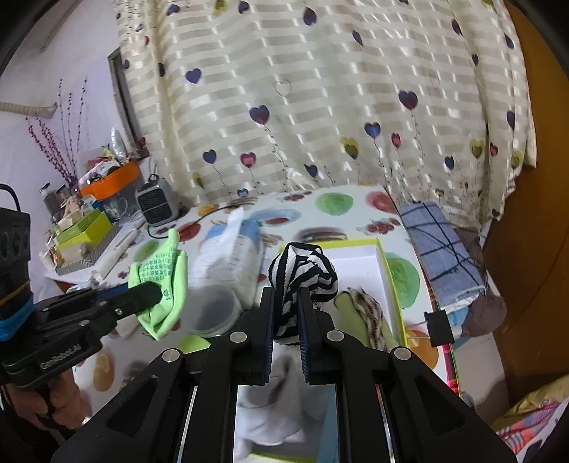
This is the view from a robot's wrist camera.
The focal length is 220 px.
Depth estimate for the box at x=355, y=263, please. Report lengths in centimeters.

31.4 centimeters

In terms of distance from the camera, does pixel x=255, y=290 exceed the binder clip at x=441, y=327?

yes

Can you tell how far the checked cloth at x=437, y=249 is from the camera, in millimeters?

506 millimeters

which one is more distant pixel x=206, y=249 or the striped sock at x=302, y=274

pixel x=206, y=249

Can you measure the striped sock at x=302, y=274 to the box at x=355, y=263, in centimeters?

20.9 centimeters

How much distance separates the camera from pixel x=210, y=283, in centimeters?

25.9 centimeters

